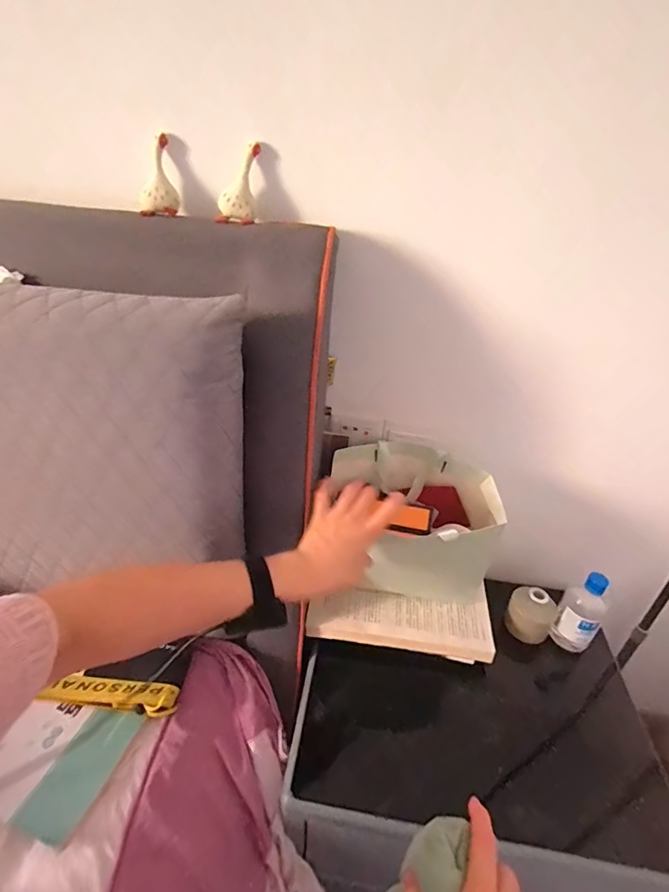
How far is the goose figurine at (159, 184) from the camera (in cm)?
51.6
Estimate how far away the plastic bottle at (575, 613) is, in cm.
66.3
